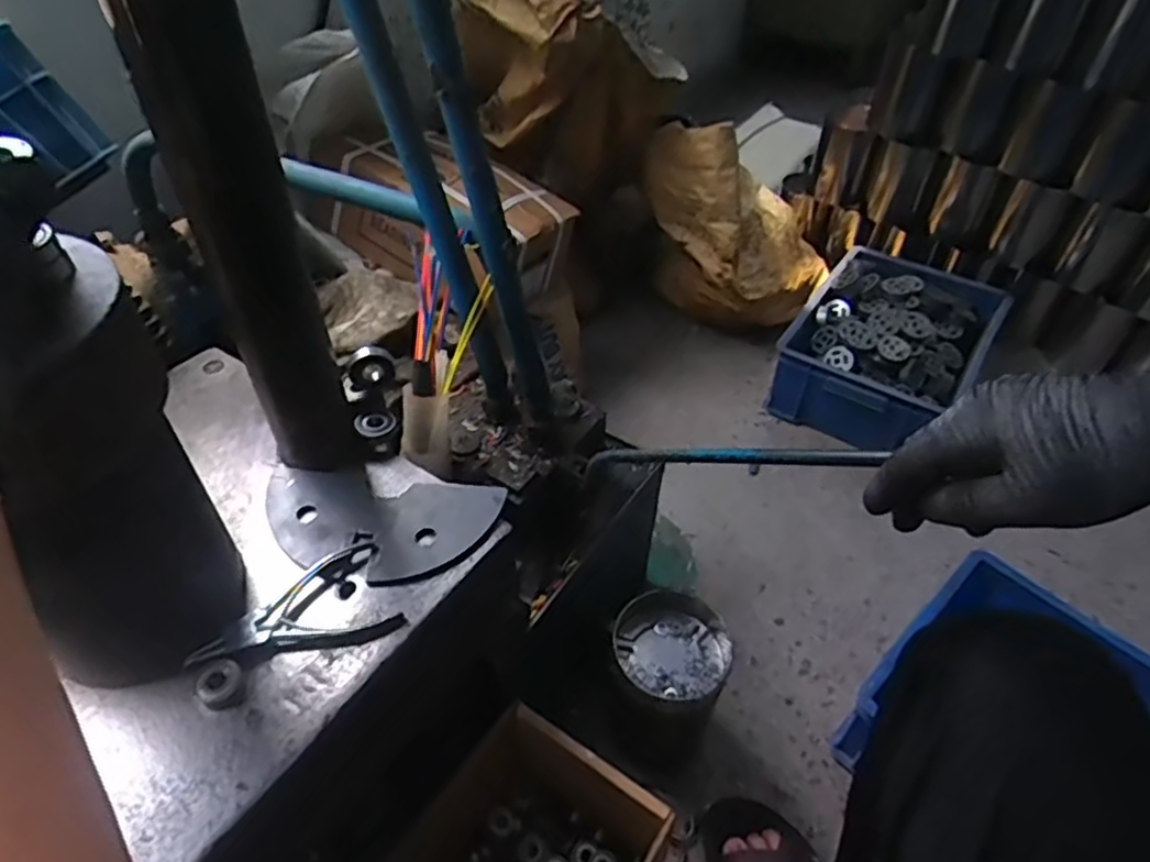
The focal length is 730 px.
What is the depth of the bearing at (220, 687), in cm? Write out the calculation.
Edges: (220, 659), (220, 710)
Real span ≈ 3.3 cm
Apparent span = 710 - 659 = 51 px
Distance = focal length * real span / apparent span = 730 * 3.3 / 51 = 47.2 cm
